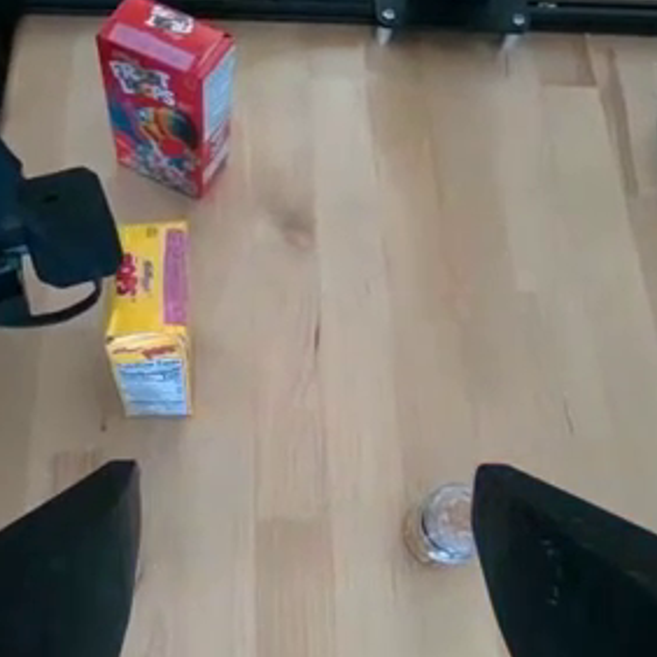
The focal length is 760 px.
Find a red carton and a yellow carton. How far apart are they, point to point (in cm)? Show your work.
Red carton: pixel (166, 54), depth ≈ 44.4 cm
Yellow carton: pixel (150, 290), depth ≈ 37.9 cm
Offset in the image plane ≈ 14.5 cm
Depth offset = 44.4 − 37.9 = 6.5 cm
Total distance = √(offset in the image plane² + depth offset²) = √(14.5² + 6.5²) = 15.9 cm
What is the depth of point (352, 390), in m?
0.499
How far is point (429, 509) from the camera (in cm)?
42.1
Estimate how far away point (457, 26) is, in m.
0.611
